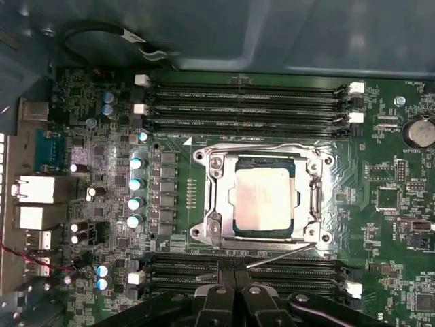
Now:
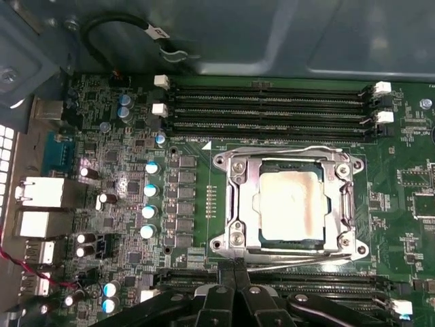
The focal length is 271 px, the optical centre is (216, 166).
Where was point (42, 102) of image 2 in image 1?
[28, 103]
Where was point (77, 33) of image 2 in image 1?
[54, 40]
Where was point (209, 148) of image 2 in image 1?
[190, 143]
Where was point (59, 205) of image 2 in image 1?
[52, 201]
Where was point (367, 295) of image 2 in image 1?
[327, 276]
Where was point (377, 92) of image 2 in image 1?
[350, 93]
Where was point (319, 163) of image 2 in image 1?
[292, 160]
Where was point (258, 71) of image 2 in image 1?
[238, 67]
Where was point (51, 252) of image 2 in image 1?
[48, 240]
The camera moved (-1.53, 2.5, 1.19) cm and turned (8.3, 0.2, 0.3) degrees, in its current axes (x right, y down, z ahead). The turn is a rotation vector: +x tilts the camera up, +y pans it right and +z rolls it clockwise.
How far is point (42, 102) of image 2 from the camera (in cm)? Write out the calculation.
Match in image 1: (28, 103)
Lens distortion: small
With the camera's turn undone = (28, 103) rotated by (-8.3, -0.2, -0.3) degrees = (31, 144)
Shift in y = 144 - 102 = 42 px
Pixels from centre = 144 - 166 = -22 px
Depth = (focal length * move down - pixels from centre * move ahead) / shift = (271 * 2.5 - (-22) * 1.19) / 42 = (677.5 - (-26.18)) / 42 = 703.68 / 42 = 16.8 cm
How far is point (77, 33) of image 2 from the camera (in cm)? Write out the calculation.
Match in image 1: (54, 40)
Lens distortion: small
With the camera's turn undone = (54, 40) rotated by (-8.3, -0.2, -0.3) degrees = (61, 86)
Shift in y = 86 - 33 = 53 px
Pixels from centre = 86 - 166 = -80 px
Depth = (focal length * move down - pixels from centre * move ahead) / shift = (271 * 2.5 - (-80) * 1.19) / 53 = (677.5 - (-95.2)) / 53 = 772.7 / 53 = 14.6 cm
